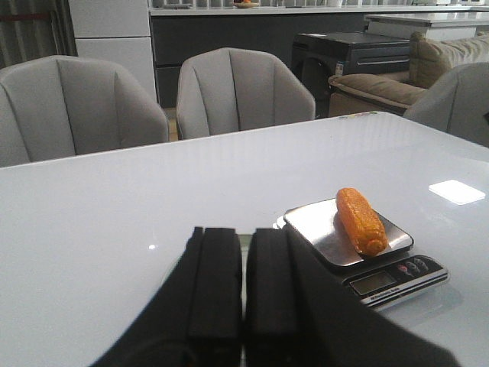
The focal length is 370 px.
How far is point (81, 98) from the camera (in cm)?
107.2
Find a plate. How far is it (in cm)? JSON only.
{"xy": [316, 222], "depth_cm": 53.9}
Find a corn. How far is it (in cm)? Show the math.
Location: (365, 231)
Endpoints: (345, 228), (375, 213)
Apparent span = sqrt((375 - 345)^2 + (228 - 213)^2) = 34 px
Physical span: about 4.4 cm
Depth = focal length * physical span / apparent span = 370 * 4.4 / 34 = 47.9 cm
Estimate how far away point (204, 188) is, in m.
0.708
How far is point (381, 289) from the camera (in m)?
0.440
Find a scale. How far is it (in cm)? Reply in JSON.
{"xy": [396, 275], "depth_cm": 46.1}
